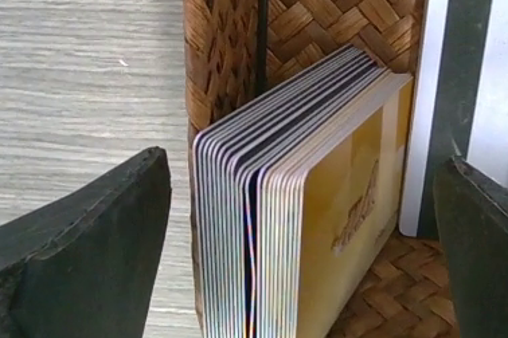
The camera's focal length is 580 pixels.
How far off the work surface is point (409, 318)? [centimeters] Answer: 5.5 cm
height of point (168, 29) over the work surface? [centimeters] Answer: 0.0 cm
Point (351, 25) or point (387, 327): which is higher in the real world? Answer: point (387, 327)
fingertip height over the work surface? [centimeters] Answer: 5.1 cm
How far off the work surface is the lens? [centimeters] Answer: 18.5 cm
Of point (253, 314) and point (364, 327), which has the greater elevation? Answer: point (253, 314)
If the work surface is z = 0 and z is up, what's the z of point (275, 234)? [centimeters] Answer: 8.5 cm
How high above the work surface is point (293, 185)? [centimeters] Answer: 8.4 cm
